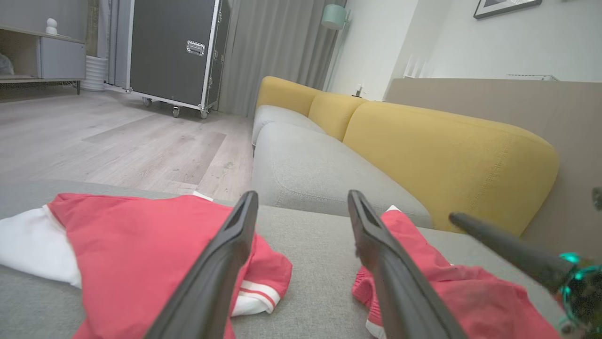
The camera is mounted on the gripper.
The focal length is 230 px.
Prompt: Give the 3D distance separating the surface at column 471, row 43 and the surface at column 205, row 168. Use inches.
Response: 73.7 in

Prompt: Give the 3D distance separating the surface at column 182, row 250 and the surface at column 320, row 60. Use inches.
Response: 144.8 in

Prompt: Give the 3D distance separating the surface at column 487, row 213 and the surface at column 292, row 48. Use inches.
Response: 129.2 in

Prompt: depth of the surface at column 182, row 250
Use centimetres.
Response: 18.6 cm

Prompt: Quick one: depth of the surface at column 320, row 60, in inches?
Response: 132.4 in

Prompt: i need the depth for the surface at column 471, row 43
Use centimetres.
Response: 144.6 cm

